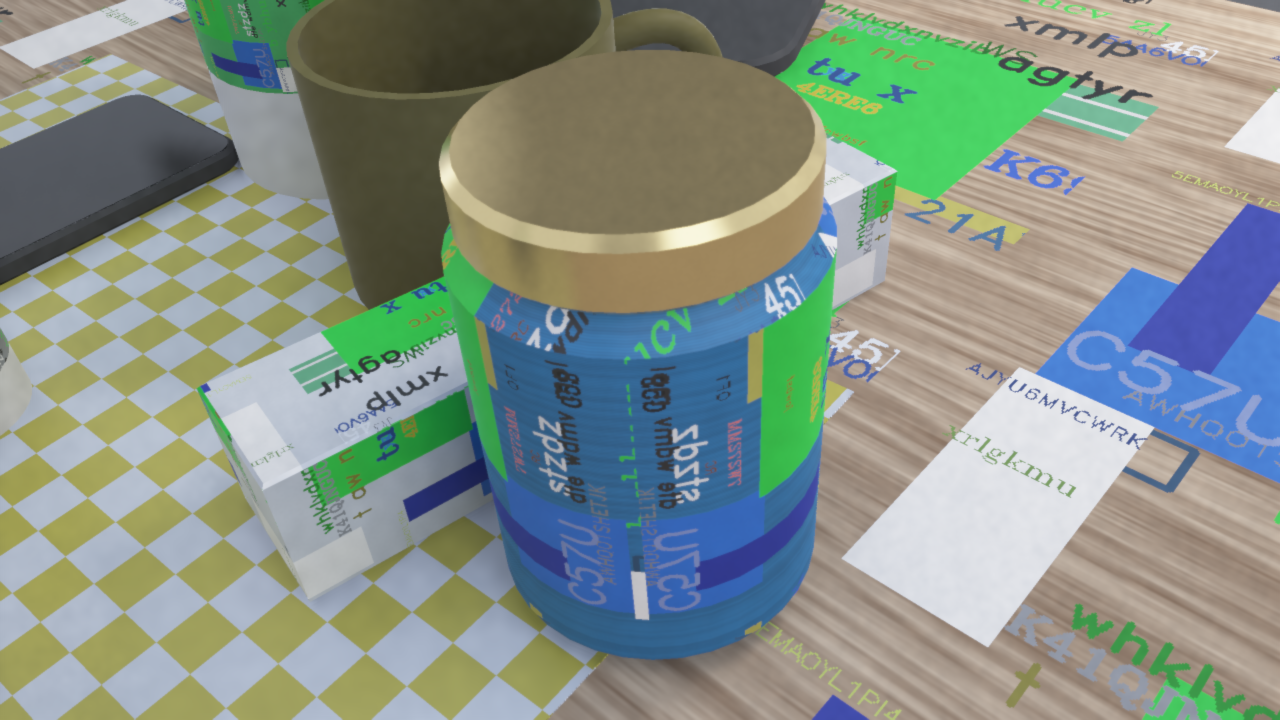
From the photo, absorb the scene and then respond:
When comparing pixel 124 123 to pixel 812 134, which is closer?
pixel 812 134

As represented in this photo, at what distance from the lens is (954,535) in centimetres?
24.7

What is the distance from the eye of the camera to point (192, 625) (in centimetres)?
24.0

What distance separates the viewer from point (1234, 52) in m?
0.416

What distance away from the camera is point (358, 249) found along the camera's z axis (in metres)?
0.304

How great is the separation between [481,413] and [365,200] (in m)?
0.111

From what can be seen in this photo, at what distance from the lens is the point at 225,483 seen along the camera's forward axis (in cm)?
27.2

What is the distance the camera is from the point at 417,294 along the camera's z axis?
263 mm

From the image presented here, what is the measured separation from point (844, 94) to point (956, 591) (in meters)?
0.230

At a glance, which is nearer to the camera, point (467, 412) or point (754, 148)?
point (754, 148)

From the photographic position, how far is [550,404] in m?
0.177

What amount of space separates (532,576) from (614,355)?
7.2 centimetres

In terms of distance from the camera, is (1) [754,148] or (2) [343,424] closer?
(1) [754,148]

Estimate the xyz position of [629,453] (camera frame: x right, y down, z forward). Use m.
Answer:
(-0.002, 0.016, 0.180)

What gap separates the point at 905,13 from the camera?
1.507 ft

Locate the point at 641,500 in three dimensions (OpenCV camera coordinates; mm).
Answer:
(0, 24, 187)

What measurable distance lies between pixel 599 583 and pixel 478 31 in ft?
0.659
